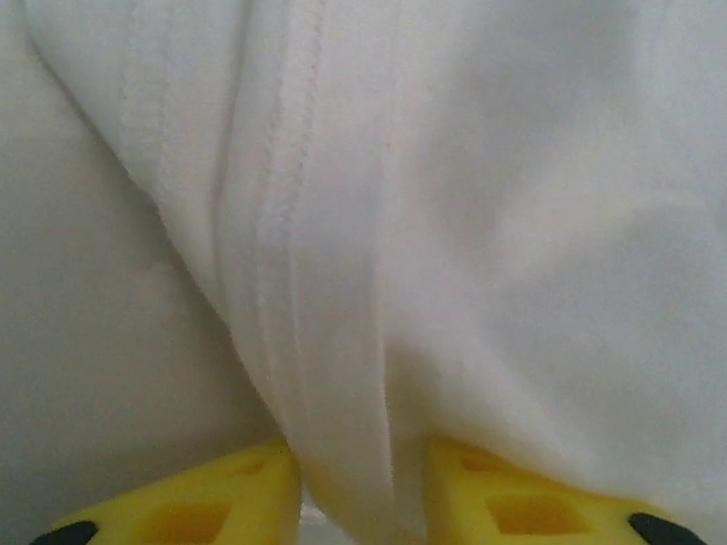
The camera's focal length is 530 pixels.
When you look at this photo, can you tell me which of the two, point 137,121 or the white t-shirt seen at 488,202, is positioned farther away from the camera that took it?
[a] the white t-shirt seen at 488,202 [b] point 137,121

a

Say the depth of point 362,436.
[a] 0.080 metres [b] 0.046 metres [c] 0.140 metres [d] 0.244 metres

a

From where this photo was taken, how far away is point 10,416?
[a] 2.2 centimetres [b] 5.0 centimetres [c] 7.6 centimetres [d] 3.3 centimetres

c

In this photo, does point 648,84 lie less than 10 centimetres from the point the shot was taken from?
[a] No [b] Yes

a

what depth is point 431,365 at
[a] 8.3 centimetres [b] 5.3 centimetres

a

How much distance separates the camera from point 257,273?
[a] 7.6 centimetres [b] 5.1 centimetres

a

